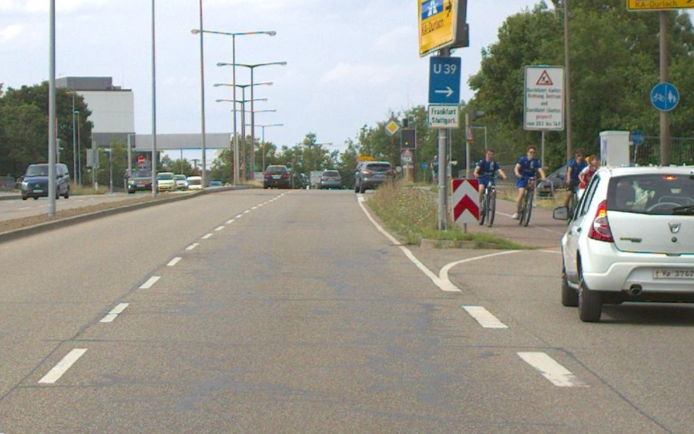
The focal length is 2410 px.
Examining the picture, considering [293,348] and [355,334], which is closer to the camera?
[293,348]

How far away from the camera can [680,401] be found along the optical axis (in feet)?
52.6

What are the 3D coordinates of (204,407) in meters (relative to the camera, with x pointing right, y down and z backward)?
(-0.90, 1.20, -15.28)

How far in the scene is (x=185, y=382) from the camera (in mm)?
16852

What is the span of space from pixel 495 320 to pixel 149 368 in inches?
265

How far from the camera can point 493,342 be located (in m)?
21.1

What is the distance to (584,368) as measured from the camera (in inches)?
732

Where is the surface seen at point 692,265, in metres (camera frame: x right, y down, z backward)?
(3.22, 0.45, -22.64)

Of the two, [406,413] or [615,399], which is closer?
[406,413]

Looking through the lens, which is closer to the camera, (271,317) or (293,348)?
(293,348)

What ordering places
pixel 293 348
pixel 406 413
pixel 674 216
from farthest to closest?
pixel 674 216 → pixel 293 348 → pixel 406 413

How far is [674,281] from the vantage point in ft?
74.6

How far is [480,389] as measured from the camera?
659 inches

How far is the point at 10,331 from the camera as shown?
2187 cm

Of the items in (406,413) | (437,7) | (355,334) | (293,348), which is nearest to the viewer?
(406,413)

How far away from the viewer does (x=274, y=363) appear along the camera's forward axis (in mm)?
18587

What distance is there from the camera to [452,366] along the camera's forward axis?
18586 millimetres

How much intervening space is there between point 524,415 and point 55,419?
2.91 meters

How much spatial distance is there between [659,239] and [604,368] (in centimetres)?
425

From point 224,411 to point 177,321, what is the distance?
8206 millimetres

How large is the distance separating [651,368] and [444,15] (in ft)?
92.3

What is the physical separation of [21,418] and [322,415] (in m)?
1.83

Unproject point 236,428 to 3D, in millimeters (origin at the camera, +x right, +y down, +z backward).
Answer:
(-640, 1221, -14045)
